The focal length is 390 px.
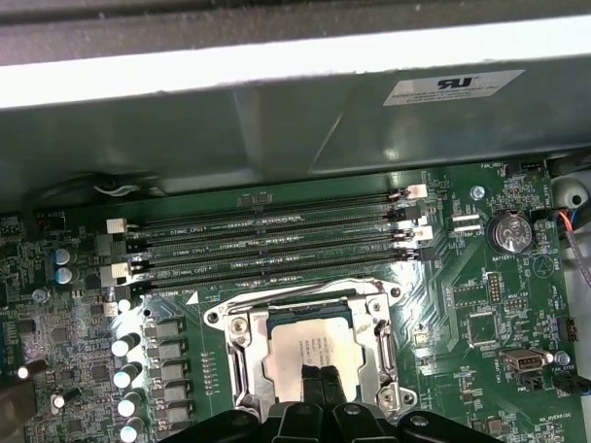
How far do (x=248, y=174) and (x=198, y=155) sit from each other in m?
0.038

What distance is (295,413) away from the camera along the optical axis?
0.351ft

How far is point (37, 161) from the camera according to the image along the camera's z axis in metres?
0.126

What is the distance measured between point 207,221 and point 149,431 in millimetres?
108

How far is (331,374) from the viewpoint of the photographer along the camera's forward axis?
0.146 metres

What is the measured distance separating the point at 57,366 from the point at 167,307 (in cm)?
6.0

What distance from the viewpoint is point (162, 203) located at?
0.634 ft

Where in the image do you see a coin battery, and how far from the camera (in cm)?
[512, 231], 20.0 cm

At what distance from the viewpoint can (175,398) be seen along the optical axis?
182 millimetres

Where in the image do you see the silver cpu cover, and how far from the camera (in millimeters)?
(242,354), 187 millimeters

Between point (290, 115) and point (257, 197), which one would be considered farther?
point (257, 197)

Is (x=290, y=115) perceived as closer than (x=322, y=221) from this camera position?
Yes

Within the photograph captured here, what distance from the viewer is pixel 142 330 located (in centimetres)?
18.9

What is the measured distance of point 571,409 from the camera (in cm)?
20.3

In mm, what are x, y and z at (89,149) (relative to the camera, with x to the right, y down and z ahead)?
(-66, -23, 124)

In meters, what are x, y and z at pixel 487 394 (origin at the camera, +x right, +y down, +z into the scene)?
(0.102, 0.092, 0.200)

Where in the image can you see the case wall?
(278, 127)

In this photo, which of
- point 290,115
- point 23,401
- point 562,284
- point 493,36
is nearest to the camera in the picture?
point 493,36

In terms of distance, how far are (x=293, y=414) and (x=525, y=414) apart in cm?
16.4

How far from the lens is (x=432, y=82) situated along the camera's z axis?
90 mm
